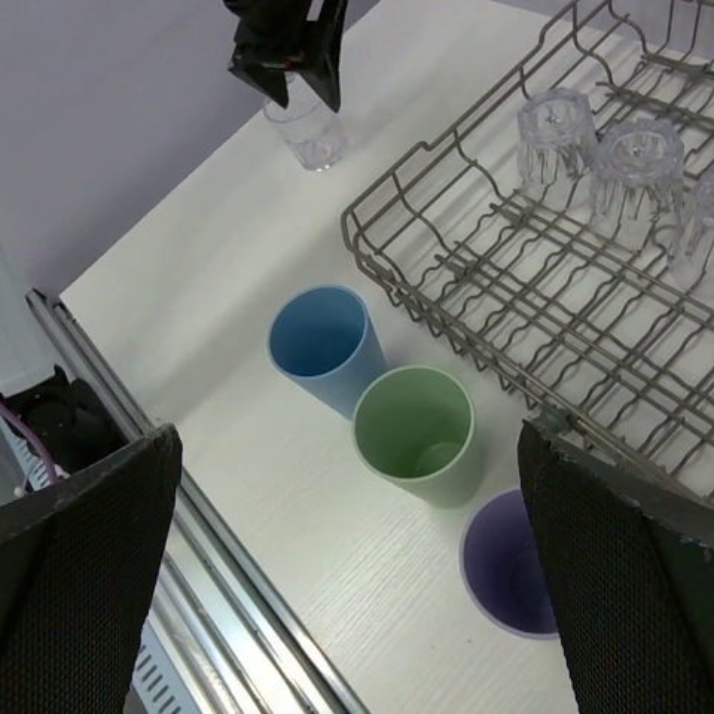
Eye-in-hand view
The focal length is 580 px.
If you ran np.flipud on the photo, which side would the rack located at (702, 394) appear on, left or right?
right

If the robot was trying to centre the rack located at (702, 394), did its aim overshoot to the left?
yes

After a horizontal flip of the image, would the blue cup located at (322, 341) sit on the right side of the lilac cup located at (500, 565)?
yes

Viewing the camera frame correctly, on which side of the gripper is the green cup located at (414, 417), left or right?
right

